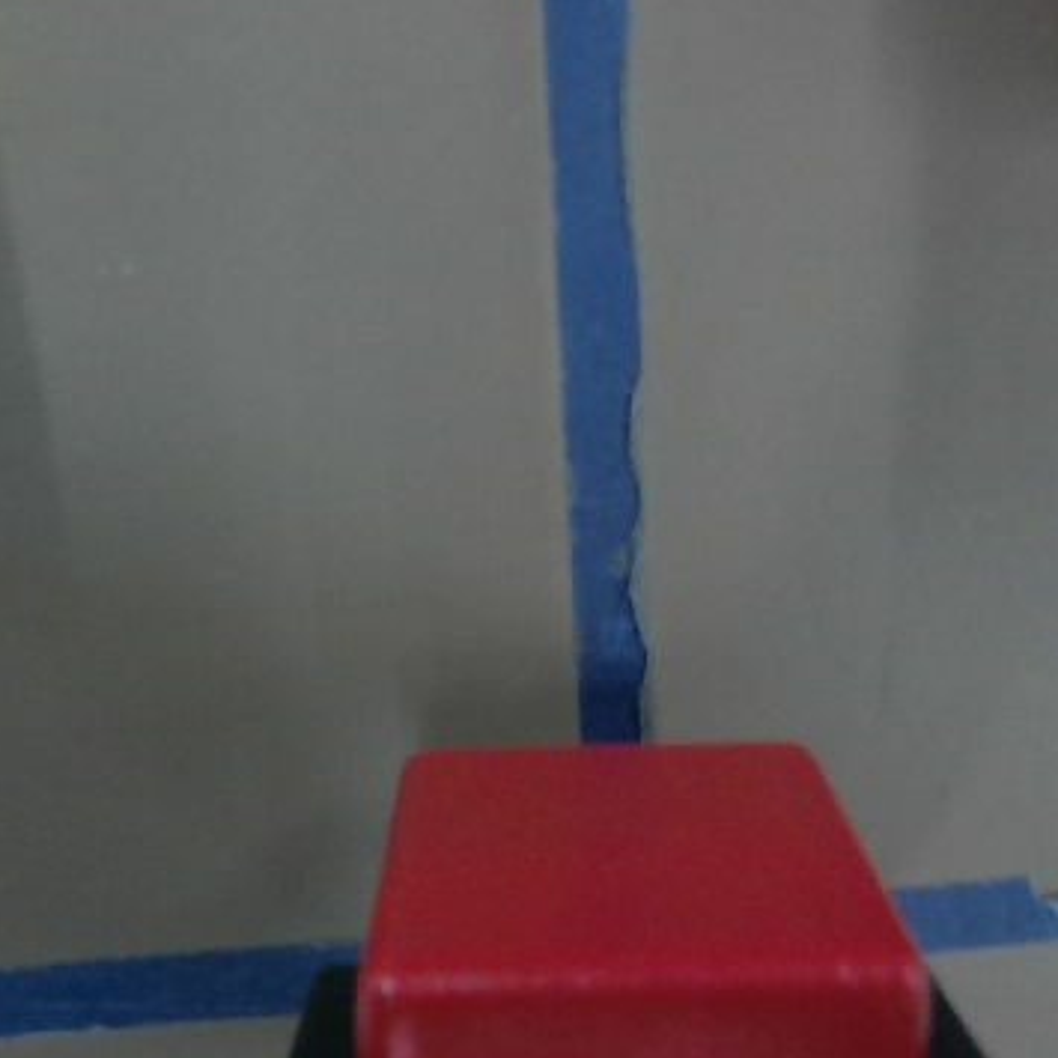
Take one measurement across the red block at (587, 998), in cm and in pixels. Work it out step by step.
Physical span: about 4.9 cm
Endpoints: (362, 998), (928, 998)
Span in pixels = 928 - 362 = 566 px
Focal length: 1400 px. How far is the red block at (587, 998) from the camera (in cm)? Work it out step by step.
Distance = focal length * physical span / span in pixels = 1400 * 4.9 / 566 = 12.1 cm
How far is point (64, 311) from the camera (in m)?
0.159
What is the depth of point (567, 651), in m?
0.173
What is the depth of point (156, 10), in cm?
15.0
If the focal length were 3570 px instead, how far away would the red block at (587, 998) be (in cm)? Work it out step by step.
Distance = focal length * physical span / span in pixels = 3570 * 4.9 / 566 = 30.9 cm
